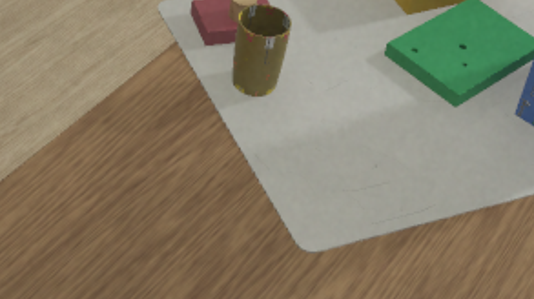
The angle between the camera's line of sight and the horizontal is 43 degrees.
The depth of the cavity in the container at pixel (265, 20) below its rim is 5.7 centimetres.
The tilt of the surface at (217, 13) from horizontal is 0 degrees.
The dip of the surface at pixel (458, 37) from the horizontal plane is 1 degree.
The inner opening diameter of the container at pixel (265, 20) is 3.7 centimetres.
